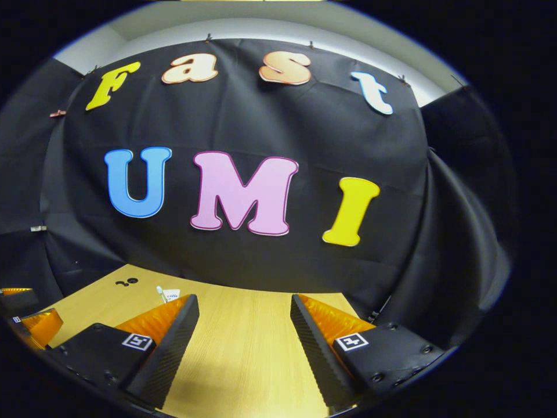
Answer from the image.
Is the surface at <332, 343> set back farther from the camera than the surface at <270, 242>? Answer yes or no. Answer: No.
How much further away from here is the surface at <165, 296> than the surface at <161, 320>? Answer: The depth offset of the surface at <165, 296> relative to the surface at <161, 320> is 48.9 centimetres.
Depth estimate for the surface at <220, 92>, please. Answer: From the viewpoint of this photo, the surface at <220, 92> is 52.4 centimetres away.
Could you work out the distance between the surface at <220, 92> and the surface at <332, 343>? Answer: The estimated distance from the surface at <332, 343> to the surface at <220, 92> is 75.0 centimetres.
What is the distance between the camera and the surface at <268, 325>? Answer: The camera is separated from the surface at <268, 325> by 53.4 centimetres.
How far away does the surface at <129, 140> sit from the point where this was shot? Answer: The range from the camera to the surface at <129, 140> is 49.8 centimetres.
